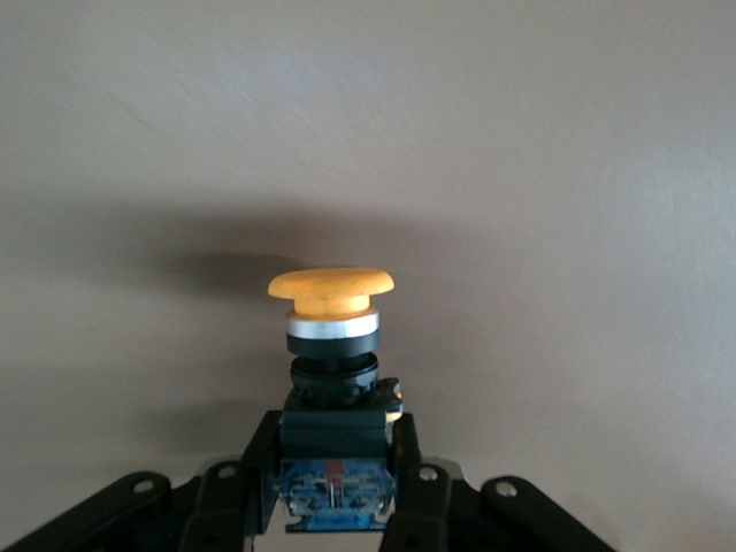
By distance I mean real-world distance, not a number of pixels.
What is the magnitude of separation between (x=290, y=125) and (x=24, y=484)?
166 mm

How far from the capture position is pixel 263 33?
14.7cm

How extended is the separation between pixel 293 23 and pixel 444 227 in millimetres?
89

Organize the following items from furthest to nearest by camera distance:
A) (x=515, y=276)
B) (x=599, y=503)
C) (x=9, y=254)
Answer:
(x=599, y=503) → (x=515, y=276) → (x=9, y=254)

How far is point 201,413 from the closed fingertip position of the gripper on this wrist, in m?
0.056

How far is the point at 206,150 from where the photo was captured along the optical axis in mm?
152

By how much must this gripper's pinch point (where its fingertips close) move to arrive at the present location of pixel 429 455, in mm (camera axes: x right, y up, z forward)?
(37, -18, 30)

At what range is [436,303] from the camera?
0.589 ft

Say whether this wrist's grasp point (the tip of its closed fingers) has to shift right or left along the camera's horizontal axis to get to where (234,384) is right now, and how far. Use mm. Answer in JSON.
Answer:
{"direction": "left", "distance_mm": 42}

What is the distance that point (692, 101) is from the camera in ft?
0.593

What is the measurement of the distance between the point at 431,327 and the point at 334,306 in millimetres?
63

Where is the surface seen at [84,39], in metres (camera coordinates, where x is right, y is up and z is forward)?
(-0.090, 0.075, 0.139)

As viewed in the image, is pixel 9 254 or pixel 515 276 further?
pixel 515 276

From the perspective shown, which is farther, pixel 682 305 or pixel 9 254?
pixel 682 305

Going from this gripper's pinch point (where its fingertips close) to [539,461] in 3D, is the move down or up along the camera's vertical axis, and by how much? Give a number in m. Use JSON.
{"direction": "down", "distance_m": 0.026}

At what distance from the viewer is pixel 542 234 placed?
182mm

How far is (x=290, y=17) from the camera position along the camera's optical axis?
0.485 ft

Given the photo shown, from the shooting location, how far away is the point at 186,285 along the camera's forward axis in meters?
0.160

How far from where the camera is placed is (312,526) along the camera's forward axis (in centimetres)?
13.4

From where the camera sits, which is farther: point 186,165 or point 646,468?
point 646,468

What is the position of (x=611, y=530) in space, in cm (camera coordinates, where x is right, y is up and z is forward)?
(12.2, -12.9, 22.4)

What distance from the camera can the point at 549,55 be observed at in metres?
0.166

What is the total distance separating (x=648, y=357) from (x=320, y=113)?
0.594ft

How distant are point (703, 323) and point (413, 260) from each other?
0.146 meters

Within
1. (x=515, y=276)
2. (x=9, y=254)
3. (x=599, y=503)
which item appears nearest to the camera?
(x=9, y=254)

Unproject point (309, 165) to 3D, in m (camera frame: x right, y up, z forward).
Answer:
(-0.022, 0.040, 0.159)

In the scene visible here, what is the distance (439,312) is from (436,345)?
14 millimetres
